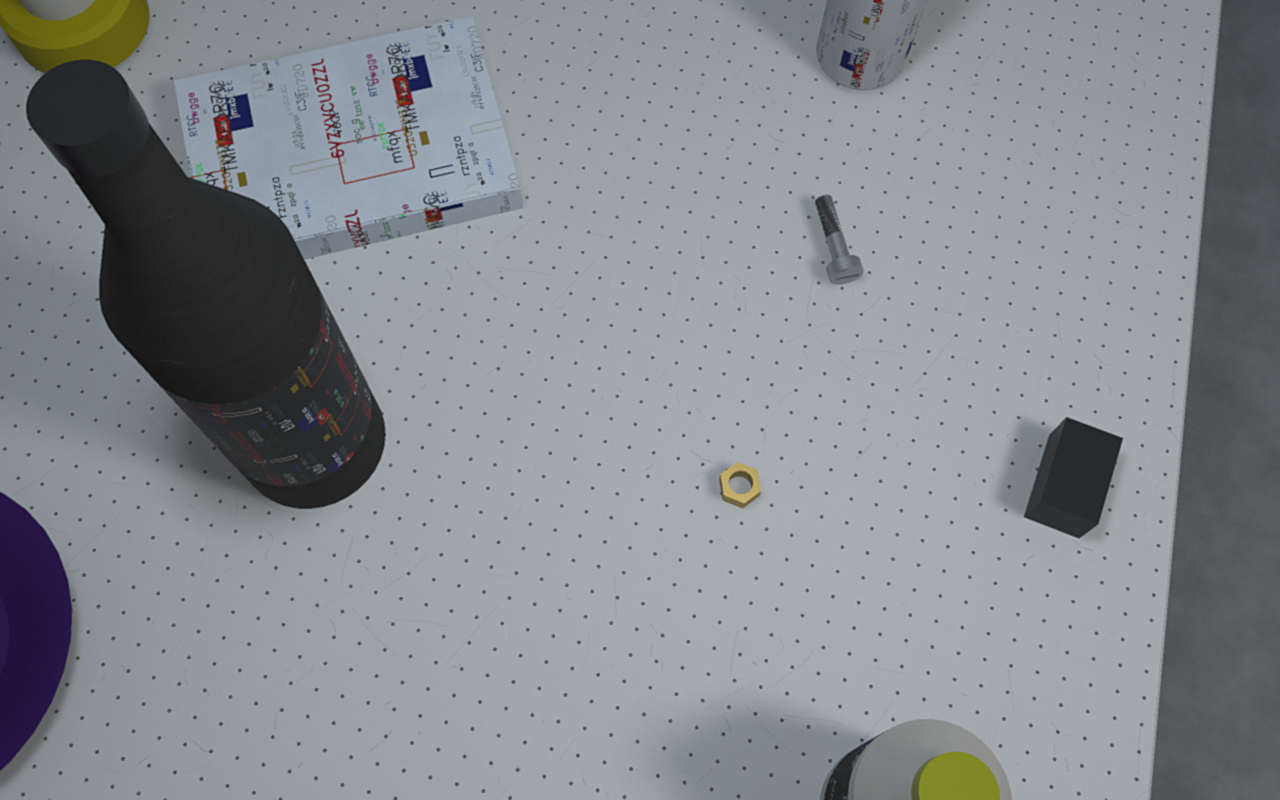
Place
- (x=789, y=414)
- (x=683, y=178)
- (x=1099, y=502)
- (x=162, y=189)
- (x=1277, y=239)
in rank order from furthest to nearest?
(x=1277, y=239)
(x=683, y=178)
(x=789, y=414)
(x=1099, y=502)
(x=162, y=189)

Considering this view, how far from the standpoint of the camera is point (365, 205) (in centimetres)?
67.5

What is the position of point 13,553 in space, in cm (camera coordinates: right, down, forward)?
(-30.7, 7.5, 61.4)

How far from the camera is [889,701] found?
606 mm

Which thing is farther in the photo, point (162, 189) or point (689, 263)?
point (689, 263)

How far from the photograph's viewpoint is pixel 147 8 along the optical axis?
0.74 metres

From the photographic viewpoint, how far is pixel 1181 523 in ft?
4.92

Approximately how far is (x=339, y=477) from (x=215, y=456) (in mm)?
80

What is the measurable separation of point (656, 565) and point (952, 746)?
187mm

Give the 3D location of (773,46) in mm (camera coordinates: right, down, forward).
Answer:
(79, -210, 743)

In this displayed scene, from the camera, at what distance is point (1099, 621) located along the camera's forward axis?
0.62 meters

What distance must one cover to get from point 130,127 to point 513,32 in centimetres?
40.2

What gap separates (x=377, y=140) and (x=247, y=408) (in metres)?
0.24

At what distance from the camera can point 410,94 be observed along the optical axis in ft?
2.30

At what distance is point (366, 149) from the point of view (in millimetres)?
688

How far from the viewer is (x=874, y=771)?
49.6 centimetres

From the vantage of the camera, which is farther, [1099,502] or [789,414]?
[789,414]
